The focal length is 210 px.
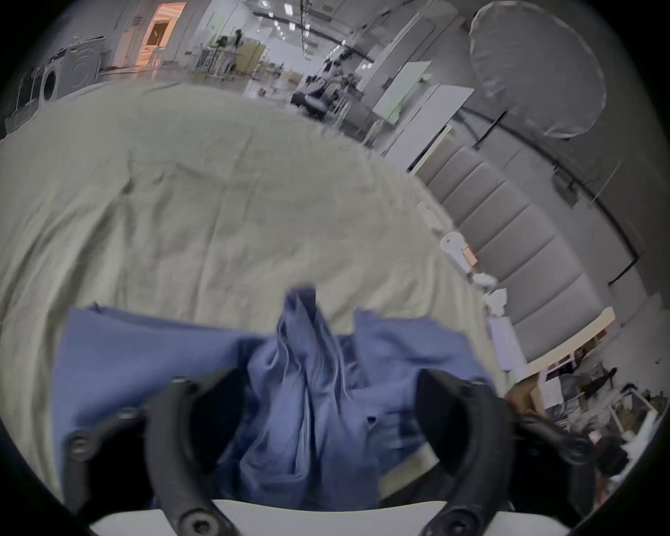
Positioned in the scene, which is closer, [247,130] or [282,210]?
[282,210]

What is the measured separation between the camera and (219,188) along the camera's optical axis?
261 mm

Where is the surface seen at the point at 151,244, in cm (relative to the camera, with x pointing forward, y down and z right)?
(15.5, -2.5, -18.1)

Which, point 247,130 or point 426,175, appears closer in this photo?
point 247,130

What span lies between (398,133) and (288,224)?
3483 mm

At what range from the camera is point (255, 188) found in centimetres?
31.1

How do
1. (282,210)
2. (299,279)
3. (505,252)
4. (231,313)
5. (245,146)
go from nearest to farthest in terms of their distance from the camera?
(231,313), (299,279), (282,210), (245,146), (505,252)

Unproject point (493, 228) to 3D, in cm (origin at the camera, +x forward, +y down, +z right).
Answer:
(66.5, -15.9, 61.8)

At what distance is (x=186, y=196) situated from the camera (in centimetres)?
21.6

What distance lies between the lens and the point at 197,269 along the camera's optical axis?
0.17 m

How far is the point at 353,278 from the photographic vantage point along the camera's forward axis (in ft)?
1.01

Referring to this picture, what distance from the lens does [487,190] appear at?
69.5 centimetres

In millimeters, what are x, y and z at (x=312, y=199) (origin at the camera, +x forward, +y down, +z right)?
(392, -133, -43)

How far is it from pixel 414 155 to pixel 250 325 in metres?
2.88

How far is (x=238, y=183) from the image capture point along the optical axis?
0.29 metres

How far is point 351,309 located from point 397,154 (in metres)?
3.12

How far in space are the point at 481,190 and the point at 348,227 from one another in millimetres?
728

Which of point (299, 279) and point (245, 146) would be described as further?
point (245, 146)

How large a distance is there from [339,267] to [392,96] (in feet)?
13.93

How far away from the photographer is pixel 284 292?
22.2 cm

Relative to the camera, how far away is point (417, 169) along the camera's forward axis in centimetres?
104.4

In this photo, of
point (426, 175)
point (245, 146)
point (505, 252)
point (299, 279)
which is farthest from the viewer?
point (426, 175)

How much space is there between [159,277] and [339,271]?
0.23 metres
